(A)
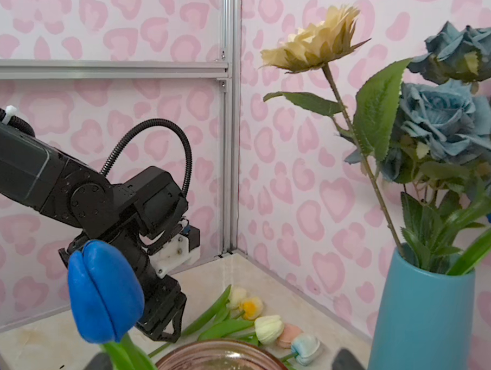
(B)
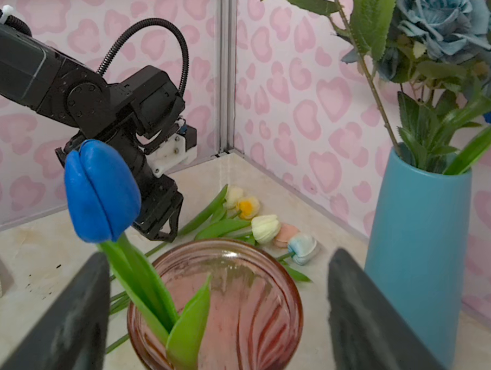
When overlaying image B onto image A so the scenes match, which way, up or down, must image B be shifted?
down
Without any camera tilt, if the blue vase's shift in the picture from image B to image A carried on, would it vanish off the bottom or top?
bottom
